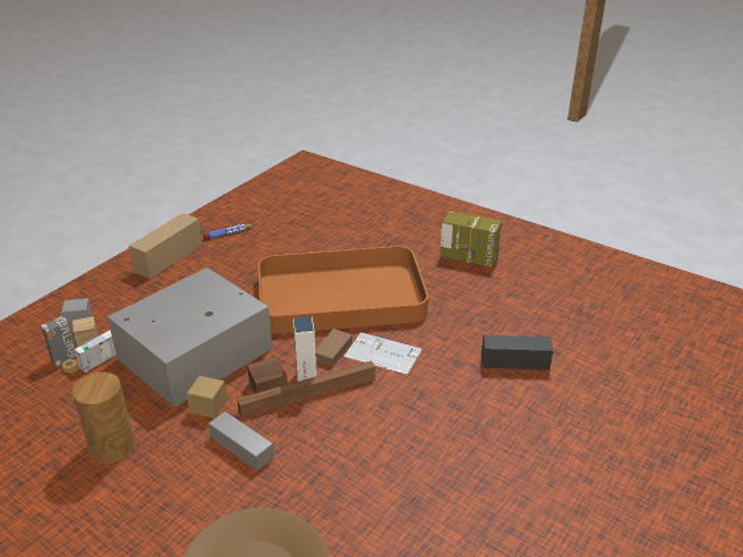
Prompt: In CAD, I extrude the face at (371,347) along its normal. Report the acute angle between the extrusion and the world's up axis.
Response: 0°.

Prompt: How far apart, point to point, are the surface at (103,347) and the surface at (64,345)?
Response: 2.0 inches.

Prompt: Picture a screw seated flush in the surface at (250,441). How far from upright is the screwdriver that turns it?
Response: 1°.

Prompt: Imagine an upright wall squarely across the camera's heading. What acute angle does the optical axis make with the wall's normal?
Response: 34°.

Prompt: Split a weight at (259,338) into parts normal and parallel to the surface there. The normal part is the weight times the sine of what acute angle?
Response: 0°.

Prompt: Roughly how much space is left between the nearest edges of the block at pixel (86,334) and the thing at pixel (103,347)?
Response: 0.9 inches.

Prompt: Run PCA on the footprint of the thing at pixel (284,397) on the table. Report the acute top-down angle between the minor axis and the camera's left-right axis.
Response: 66°.

